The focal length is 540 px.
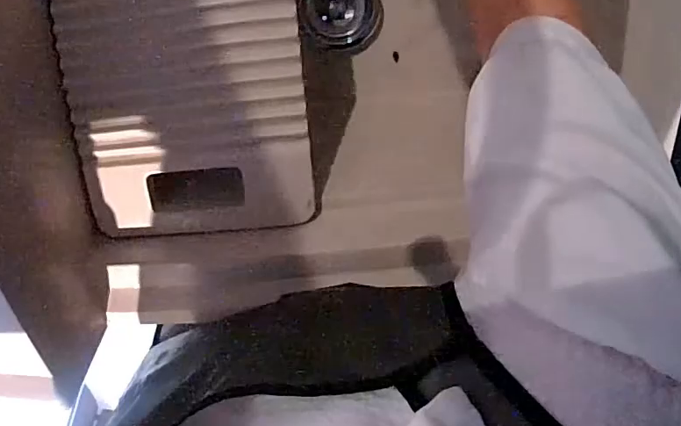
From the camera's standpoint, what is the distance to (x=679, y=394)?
5.61 inches

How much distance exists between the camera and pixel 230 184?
1.406 ft

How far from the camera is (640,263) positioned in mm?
159

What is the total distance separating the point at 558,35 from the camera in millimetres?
237

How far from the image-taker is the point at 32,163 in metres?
0.34

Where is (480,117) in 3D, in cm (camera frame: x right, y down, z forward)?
(6.6, -4.4, 24.4)

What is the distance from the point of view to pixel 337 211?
474 mm

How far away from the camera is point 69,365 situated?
38.1 centimetres

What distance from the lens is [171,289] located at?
43.8 centimetres

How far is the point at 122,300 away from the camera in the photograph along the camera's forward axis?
0.44 m

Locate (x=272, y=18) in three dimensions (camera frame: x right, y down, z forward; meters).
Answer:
(-0.049, -0.142, 0.375)

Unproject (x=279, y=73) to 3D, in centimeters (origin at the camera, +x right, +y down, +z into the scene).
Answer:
(-4.6, -10.5, 39.4)
